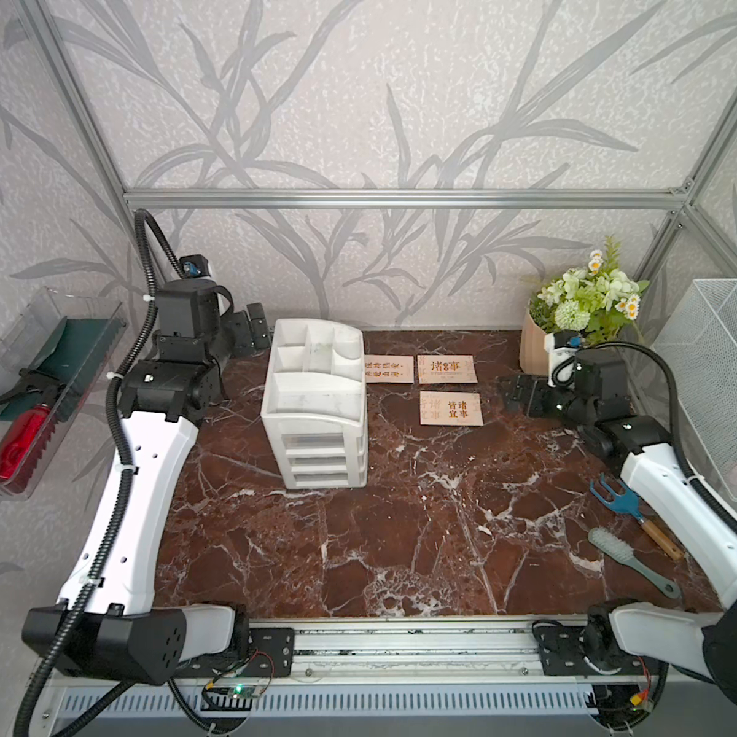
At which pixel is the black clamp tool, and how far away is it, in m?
(50, 387), 0.667 m
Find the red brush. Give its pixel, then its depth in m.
(20, 454), 0.591 m
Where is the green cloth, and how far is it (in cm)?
(72, 355), 75.2 cm
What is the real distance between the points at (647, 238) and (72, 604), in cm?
122.6
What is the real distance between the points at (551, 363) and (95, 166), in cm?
93.2
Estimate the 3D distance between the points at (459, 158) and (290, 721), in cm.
104.5
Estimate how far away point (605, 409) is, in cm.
61.6
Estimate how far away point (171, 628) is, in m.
0.44
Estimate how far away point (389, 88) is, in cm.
82.3
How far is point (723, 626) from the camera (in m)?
0.43
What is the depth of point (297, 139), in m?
0.89
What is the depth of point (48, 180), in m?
0.78
